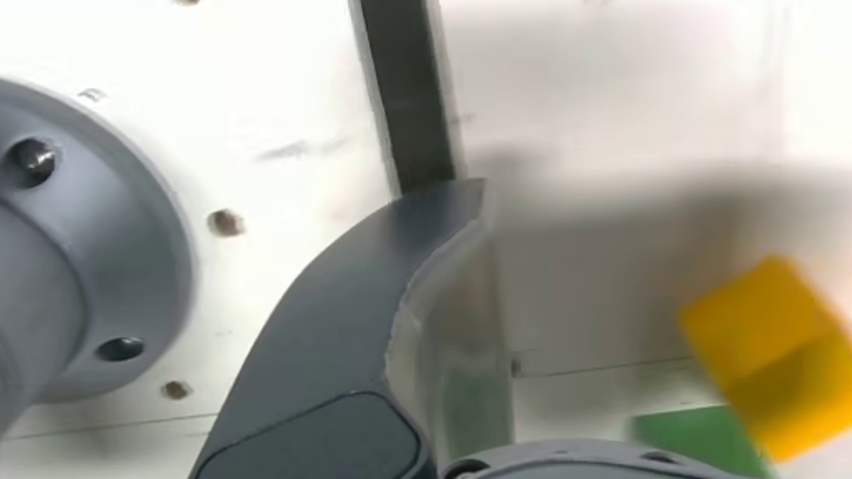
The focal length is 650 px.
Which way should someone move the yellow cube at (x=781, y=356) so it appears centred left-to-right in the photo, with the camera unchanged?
left
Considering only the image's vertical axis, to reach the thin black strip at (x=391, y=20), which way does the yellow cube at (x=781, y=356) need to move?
up
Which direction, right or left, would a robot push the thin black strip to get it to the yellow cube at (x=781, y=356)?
right
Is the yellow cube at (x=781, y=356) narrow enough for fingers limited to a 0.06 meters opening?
yes
